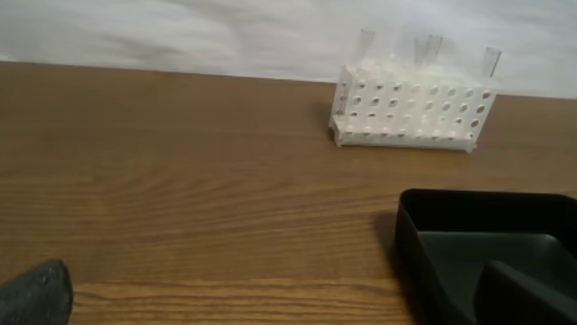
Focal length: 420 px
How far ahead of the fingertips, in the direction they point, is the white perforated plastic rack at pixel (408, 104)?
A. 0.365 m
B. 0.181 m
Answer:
A. 0.365 m
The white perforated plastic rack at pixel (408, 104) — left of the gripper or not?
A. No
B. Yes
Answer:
A. No
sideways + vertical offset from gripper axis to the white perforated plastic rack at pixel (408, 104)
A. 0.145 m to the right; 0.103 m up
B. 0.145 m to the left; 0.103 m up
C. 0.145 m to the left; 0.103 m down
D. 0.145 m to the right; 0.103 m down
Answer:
D. 0.145 m to the right; 0.103 m down
